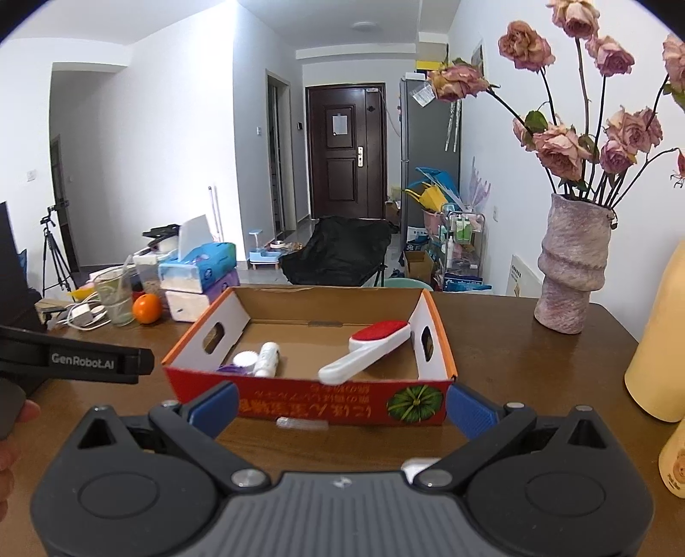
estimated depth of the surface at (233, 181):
258.8 cm
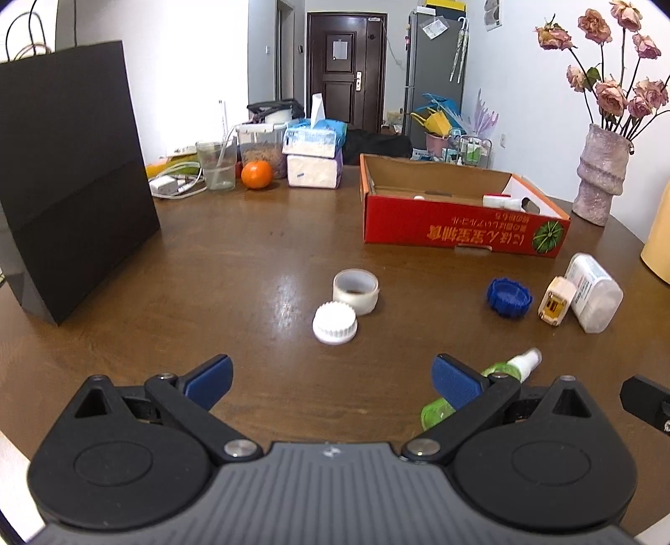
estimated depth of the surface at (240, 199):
55.6 cm
